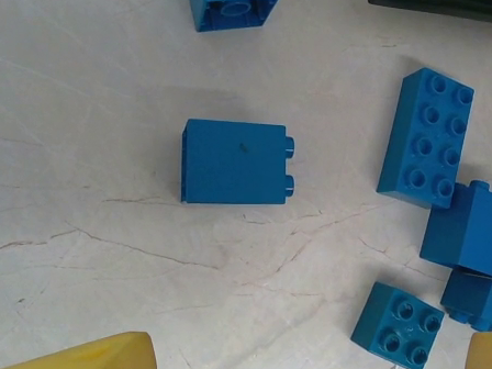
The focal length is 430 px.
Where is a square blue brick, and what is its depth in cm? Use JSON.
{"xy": [471, 235], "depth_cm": 20.1}
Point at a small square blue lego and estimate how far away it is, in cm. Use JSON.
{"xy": [398, 326], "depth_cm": 20.0}
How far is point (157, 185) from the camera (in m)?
0.185
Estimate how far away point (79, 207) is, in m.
0.175
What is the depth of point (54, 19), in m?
0.174
